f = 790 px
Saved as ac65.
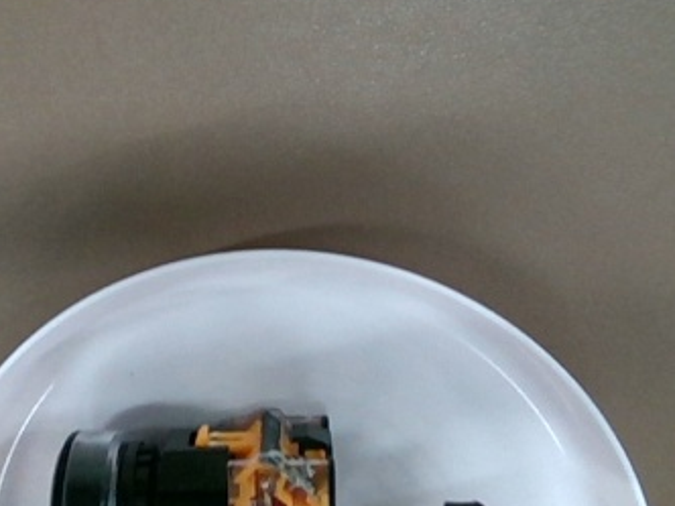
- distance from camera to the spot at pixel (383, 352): 19.9cm.
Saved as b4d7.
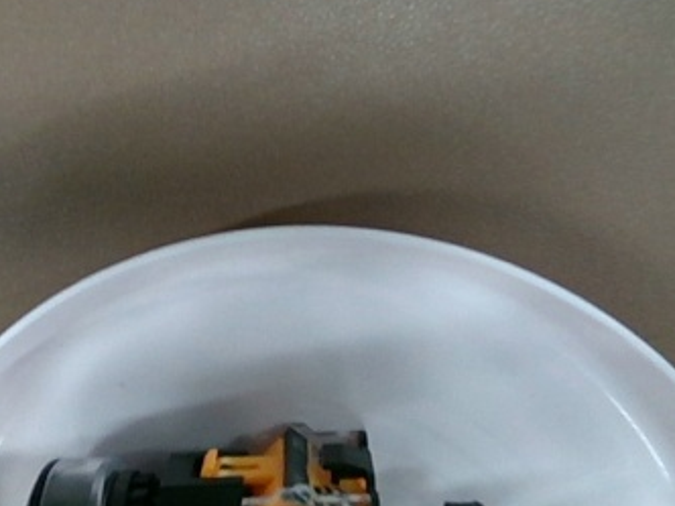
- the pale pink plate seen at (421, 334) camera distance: 15.9cm.
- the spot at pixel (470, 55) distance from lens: 15.3cm.
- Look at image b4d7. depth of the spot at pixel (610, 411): 16.3cm.
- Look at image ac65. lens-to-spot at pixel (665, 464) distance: 21.6cm.
